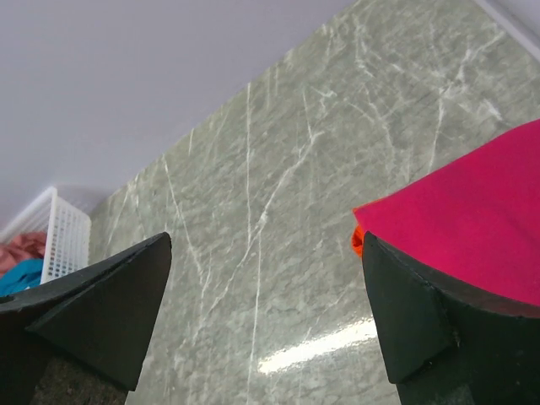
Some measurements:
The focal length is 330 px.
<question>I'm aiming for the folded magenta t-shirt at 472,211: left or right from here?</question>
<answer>right</answer>
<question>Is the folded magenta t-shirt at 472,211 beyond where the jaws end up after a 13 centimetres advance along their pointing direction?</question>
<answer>nope</answer>
